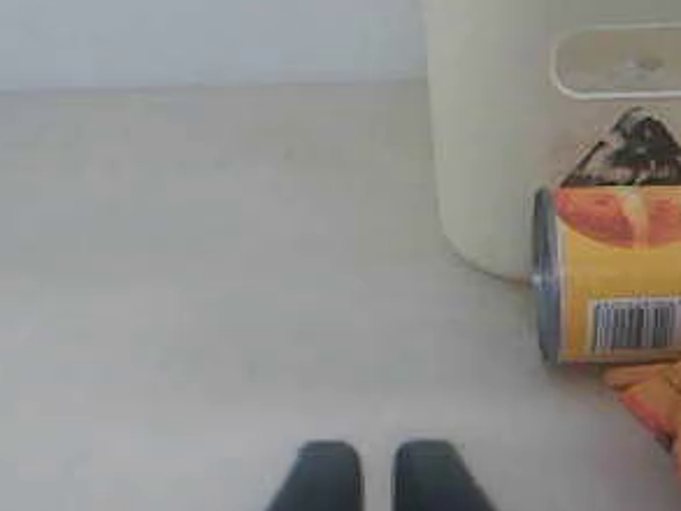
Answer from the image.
Depth to the surface at (396,333), please.
(1) 460 mm
(2) 749 mm
(3) 282 mm
1
Compute the norm of the vector from the surface at (70,121) to the surface at (115,108).
(1) 27 mm
(2) 42 mm
1
Measure how far the surface at (42,98) and the surface at (396,49) are from each other.
(1) 206 mm
(2) 108 mm
1
What depth would a depth sensor at the camera report for the surface at (359,430)?
(1) 198 mm
(2) 410 mm
(3) 95 mm
2
Now find how far the surface at (396,333) is from the surface at (452,8).
(1) 208 mm
(2) 329 mm
(3) 131 mm
(4) 83 mm
3
Tell me the distance from the viewpoint to the surface at (70,121).
(1) 320 mm
(2) 1295 mm
(3) 644 mm
(4) 159 mm
3
The surface at (396,49) vs the surface at (452,8): is the first one nearer the camera?
(1) Yes
(2) No
2
Check whether the distance from the camera to the surface at (115,108) exceeds 1000 mm.
(1) Yes
(2) No
2
